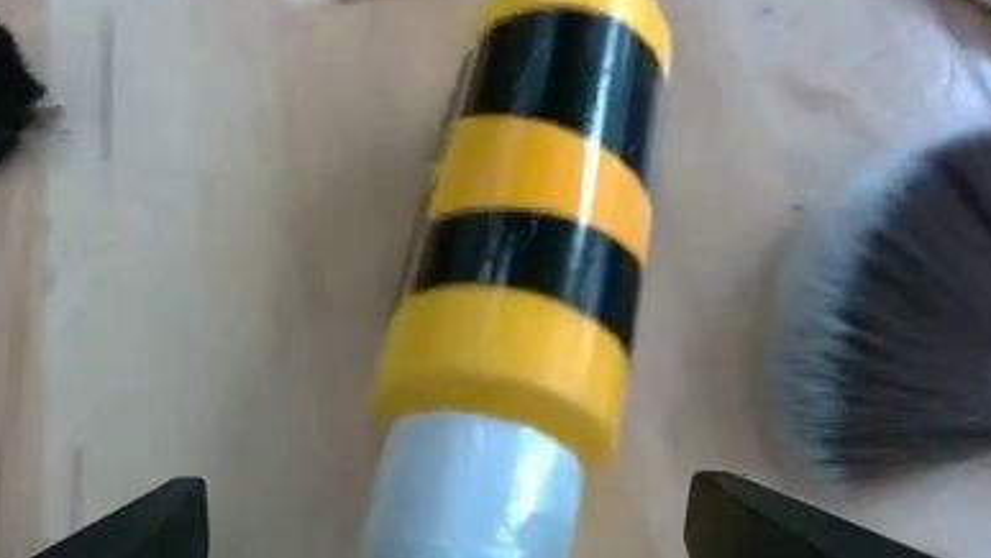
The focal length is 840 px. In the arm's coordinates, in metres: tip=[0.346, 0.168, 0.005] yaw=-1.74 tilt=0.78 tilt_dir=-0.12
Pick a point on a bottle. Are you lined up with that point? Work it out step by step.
Bottle: pixel (500, 398)
Going straight down, the gripper lands at: (472, 518)
Offset right in the picture ≈ 0.003 m
Offset up in the picture ≈ 0.011 m
Picture right, in the arm's axes = (cos(yaw), sin(yaw)) = (cos(-1.74), sin(-1.74)) = (-0.168, -0.986)
Picture up, in the arm's axes = (-sin(yaw), cos(yaw)) = (0.986, -0.168)
Move = offset right × picture right + offset up × picture up = 0.003 × (-0.168, -0.986) + 0.011 × (0.986, -0.168) = (0.010, -0.005) m
New position = tip + move = (0.346, 0.168) + (0.010, -0.005) = (0.356, 0.163) m
Distance to move = √(0.010² + (-0.005)²) = 0.011 m
Lined up (within 0.02 m)? 0.011 < 0.02, so yes
